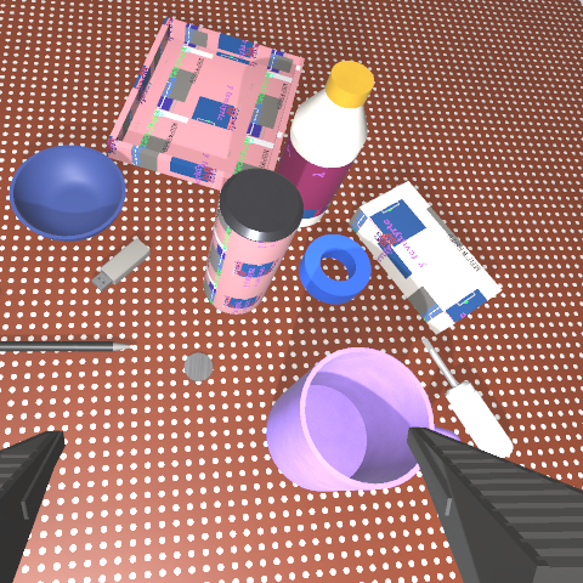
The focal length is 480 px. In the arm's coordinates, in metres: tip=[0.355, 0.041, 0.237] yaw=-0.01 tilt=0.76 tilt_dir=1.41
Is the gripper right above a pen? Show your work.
Pen: pixel (41, 346)
Spot straight below the gripper: (185, 478)
Error right in the image ~ -0.112 m
Error up in the image ~ 0.094 m
Image right, in the arm's axes = (cos(yaw), sin(yaw)) = (cos(-0.01), sin(-0.01)) = (1.000, -0.010)
Image up, in the arm's axes = (-sin(yaw), cos(yaw)) = (0.010, 1.000)
Move = error right * image right + error up * image up = -0.112 * (1.000, -0.010) + 0.094 * (0.010, 1.000) = (-0.111, 0.095) m
New position = tip + move = (0.355, 0.041) + (-0.111, 0.095) = (0.244, 0.136) m
Distance to move = sqrt((-0.111)**2 + 0.095**2) = 0.146 m
Lined up (within 0.02 m)? 0.146 >= 0.02, so no
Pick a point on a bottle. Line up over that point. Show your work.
Bottle: pixel (327, 137)
Spot straight below the gripper: (185, 478)
Error right in the image ~ 0.091 m
Error up in the image ~ 0.224 m
Image right, in the arm's axes = (cos(yaw), sin(yaw)) = (cos(-0.01), sin(-0.01)) = (1.000, -0.010)
Image up, in the arm's axes = (-sin(yaw), cos(yaw)) = (0.010, 1.000)
Move = error right * image right + error up * image up = 0.091 * (1.000, -0.010) + 0.224 * (0.010, 1.000) = (0.093, 0.223) m
New position = tip + move = (0.355, 0.041) + (0.093, 0.223) = (0.448, 0.264) m
Distance to move = sqrt(0.093**2 + 0.223**2) = 0.242 m
Lined up before moving (within 0.02 m)? 0.242 >= 0.02, so no
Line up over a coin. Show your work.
Coin: pixel (198, 367)
Spot straight below the gripper: (185, 478)
Error right in the image ~ 0.008 m
Error up in the image ~ 0.082 m
Image right, in the arm's axes = (cos(yaw), sin(yaw)) = (cos(-0.01), sin(-0.01)) = (1.000, -0.010)
Image up, in the arm's axes = (-sin(yaw), cos(yaw)) = (0.010, 1.000)
Move = error right * image right + error up * image up = 0.008 * (1.000, -0.010) + 0.082 * (0.010, 1.000) = (0.009, 0.082) m
New position = tip + move = (0.355, 0.041) + (0.009, 0.082) = (0.364, 0.123) m
Distance to move = sqrt(0.009**2 + 0.082**2) = 0.082 m
Lined up before moving (within 0.02 m)? 0.082 >= 0.02, so no
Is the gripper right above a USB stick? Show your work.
USB stick: pixel (122, 265)
Spot straight below the gripper: (185, 478)
Error right in the image ~ -0.057 m
Error up in the image ~ 0.163 m
Image right, in the arm's axes = (cos(yaw), sin(yaw)) = (cos(-0.01), sin(-0.01)) = (1.000, -0.010)
Image up, in the arm's axes = (-sin(yaw), cos(yaw)) = (0.010, 1.000)
Move = error right * image right + error up * image up = -0.057 * (1.000, -0.010) + 0.163 * (0.010, 1.000) = (-0.055, 0.164) m
New position = tip + move = (0.355, 0.041) + (-0.055, 0.164) = (0.300, 0.205) m
Distance to move = sqrt((-0.055)**2 + 0.164**2) = 0.173 m
Lined up (within 0.02 m)? 0.173 >= 0.02, so no
